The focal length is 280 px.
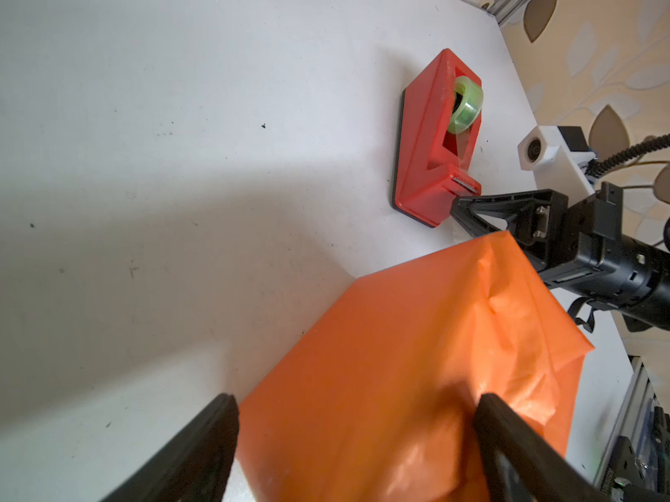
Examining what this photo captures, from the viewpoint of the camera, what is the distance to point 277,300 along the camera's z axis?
20.2 centimetres

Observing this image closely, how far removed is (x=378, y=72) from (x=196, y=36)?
0.186 meters

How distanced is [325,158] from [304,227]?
0.219 feet

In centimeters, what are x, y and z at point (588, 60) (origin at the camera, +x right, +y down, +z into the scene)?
(48.2, -33.7, 49.0)

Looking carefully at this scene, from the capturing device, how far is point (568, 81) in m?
0.519

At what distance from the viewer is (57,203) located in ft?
0.527

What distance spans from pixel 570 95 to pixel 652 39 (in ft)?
0.396

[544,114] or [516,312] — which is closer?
[516,312]

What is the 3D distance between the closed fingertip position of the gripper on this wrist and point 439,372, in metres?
0.031

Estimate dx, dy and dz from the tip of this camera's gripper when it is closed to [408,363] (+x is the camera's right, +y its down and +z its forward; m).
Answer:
(0.021, -0.010, 0.012)

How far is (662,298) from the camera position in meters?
0.195

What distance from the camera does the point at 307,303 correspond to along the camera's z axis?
21.2 centimetres

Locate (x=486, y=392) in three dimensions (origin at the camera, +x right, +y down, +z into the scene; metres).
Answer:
(0.053, 0.046, 0.093)

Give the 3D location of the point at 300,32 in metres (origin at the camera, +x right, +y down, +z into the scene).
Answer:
(-0.032, -0.197, 0.273)

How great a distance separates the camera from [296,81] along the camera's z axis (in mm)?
257

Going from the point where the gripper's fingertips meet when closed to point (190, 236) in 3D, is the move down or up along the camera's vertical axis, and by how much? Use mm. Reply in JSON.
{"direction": "up", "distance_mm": 59}

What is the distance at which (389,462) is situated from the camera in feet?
0.260

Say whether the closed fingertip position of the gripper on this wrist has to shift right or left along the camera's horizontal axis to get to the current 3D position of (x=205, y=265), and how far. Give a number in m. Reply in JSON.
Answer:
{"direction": "left", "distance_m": 0.089}

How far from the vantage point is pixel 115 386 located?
154mm

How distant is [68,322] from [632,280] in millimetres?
362

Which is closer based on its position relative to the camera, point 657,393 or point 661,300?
point 661,300

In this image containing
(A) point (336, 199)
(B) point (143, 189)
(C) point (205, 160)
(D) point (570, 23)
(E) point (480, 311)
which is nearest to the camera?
(E) point (480, 311)

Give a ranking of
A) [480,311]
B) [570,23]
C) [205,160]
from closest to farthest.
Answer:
[480,311], [205,160], [570,23]

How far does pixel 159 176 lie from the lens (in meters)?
0.186

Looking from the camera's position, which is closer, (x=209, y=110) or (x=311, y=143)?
(x=209, y=110)

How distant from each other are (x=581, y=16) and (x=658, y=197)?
1.131 feet

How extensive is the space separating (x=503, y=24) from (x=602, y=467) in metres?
0.780
